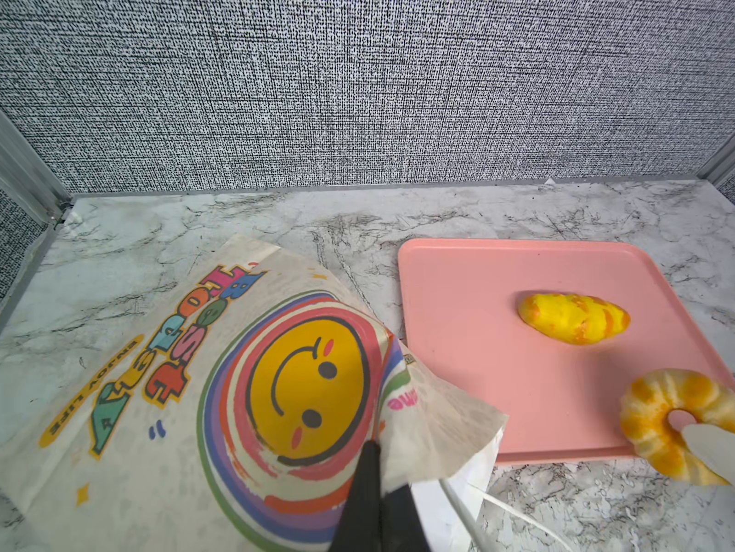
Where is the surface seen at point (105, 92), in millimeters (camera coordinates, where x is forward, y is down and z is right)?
(393, -212, -324)

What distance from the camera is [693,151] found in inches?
23.04

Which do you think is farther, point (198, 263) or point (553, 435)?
point (198, 263)

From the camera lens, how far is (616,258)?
1.515 feet

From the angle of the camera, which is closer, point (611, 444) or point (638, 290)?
point (611, 444)

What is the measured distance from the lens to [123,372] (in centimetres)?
18.5

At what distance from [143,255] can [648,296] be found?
0.684 meters

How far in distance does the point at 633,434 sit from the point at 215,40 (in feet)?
1.913

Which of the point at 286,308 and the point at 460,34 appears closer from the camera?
the point at 286,308

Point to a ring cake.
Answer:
[647, 406]

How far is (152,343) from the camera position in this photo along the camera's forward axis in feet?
0.638

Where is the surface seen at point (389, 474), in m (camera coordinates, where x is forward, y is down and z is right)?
(0.076, 0.046, 0.006)

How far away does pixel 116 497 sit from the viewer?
141 mm

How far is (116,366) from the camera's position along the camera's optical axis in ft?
0.647

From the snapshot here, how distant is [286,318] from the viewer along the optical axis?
0.163m

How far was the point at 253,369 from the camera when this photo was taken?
0.146 meters

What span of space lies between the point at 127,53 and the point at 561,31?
0.546m

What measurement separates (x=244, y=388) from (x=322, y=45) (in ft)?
1.326
